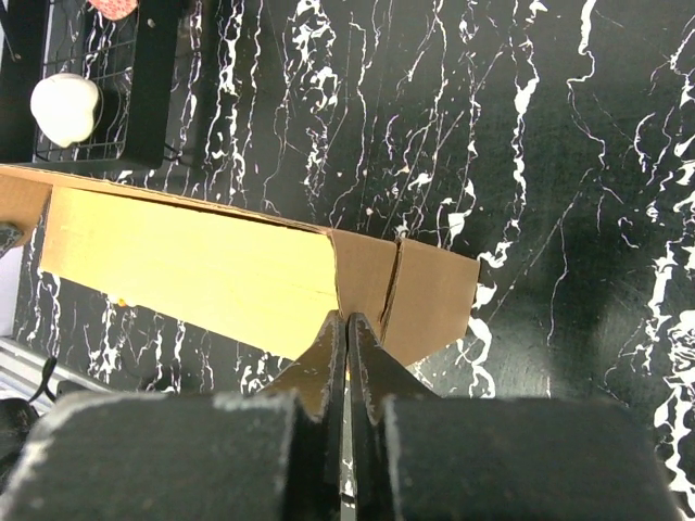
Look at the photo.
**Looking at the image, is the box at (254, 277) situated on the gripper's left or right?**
left

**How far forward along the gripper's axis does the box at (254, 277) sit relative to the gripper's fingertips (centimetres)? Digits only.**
4.6

